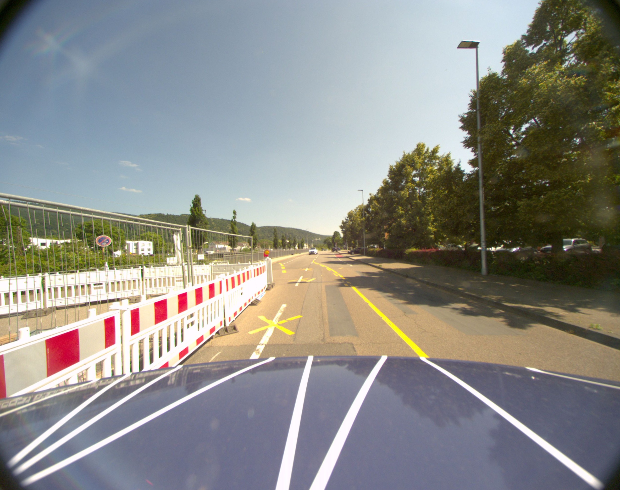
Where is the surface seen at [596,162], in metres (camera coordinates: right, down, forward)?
(8.63, -2.55, 6.58)

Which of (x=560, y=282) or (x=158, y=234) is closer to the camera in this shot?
(x=158, y=234)

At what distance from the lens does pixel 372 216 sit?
33.6m

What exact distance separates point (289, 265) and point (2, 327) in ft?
56.3

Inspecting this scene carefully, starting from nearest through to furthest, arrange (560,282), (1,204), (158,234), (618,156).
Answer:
(158,234)
(618,156)
(560,282)
(1,204)

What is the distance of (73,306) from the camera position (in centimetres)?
649

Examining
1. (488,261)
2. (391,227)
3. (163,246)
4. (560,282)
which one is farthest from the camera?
(391,227)

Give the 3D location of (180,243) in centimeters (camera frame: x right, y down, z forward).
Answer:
(-223, -6, 372)

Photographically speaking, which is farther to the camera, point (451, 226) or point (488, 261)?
point (451, 226)

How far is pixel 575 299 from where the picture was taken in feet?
19.4

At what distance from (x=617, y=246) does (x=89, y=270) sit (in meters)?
20.1

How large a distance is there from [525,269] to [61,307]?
598 inches

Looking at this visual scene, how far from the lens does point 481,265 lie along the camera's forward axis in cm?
989

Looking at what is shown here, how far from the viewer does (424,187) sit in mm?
13096

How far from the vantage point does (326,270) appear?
16091 millimetres

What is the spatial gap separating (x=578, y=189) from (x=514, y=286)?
3407 mm

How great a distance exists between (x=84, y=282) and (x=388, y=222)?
20936 millimetres

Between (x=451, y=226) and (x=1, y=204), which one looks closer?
(x=451, y=226)

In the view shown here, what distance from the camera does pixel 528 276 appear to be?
7892mm

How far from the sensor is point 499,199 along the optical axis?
10.0 metres

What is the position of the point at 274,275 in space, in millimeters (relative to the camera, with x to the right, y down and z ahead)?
(-2269, 1784, 13597)

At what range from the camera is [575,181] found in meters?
6.28

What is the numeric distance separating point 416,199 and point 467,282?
1340 cm
